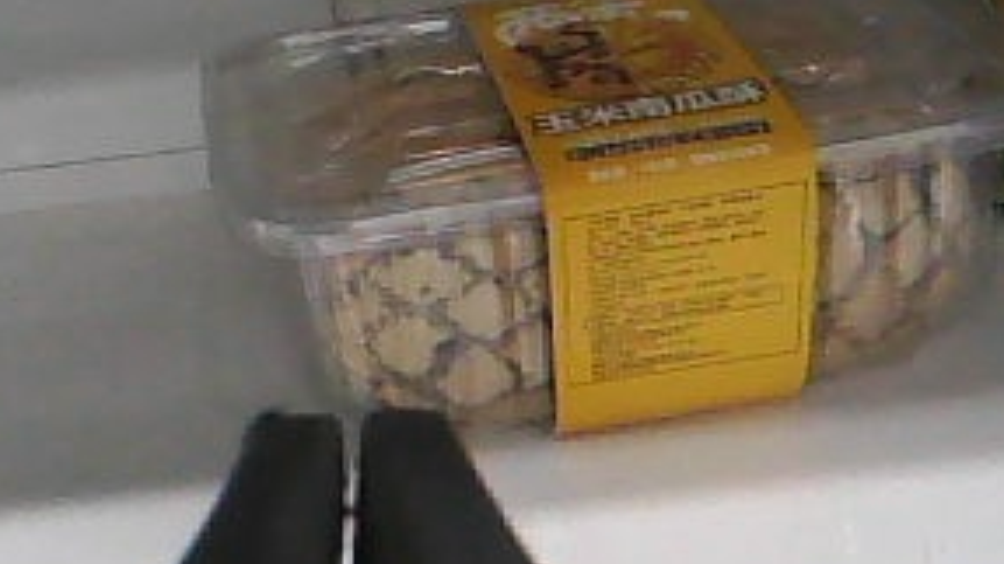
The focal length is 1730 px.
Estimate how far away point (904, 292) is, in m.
0.496
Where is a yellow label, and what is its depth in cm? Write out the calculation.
Position in the image: (617, 201)
Endpoints: (543, 220), (816, 160)
Apparent size = √((816 − 543)² + (220 − 160)²) = 280 px
Physical size ≈ 7.4 cm
Distance from the camera = focal length × physical size ÷ apparent size = 1730 × 7.4 ÷ 280 = 45.7 cm
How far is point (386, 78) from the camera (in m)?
0.542
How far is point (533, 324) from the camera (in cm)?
48.1
